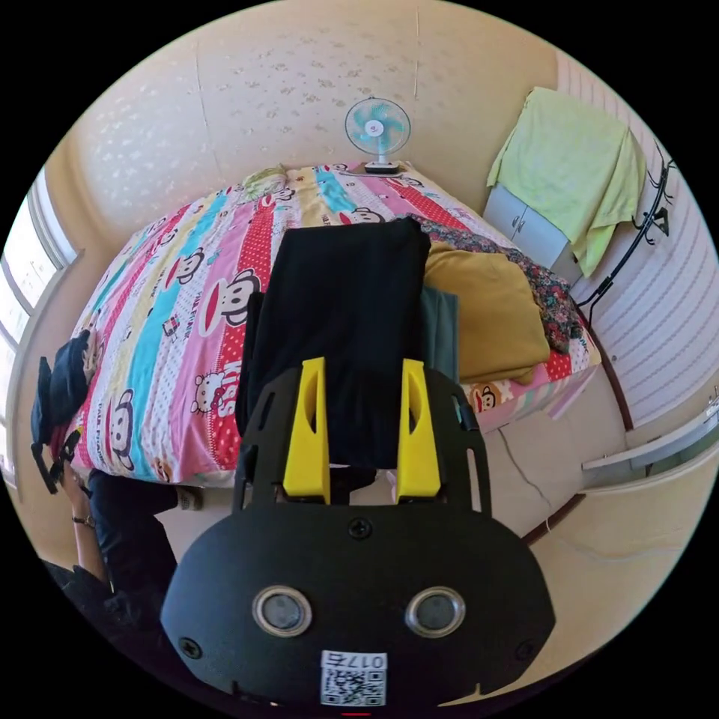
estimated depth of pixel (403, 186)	653 millimetres.
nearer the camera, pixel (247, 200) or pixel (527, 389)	Pixel (527, 389).
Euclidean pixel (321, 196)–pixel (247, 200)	388 millimetres.
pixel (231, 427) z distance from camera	266 millimetres.
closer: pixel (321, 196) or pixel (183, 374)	Pixel (183, 374).
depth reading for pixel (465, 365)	270 millimetres.
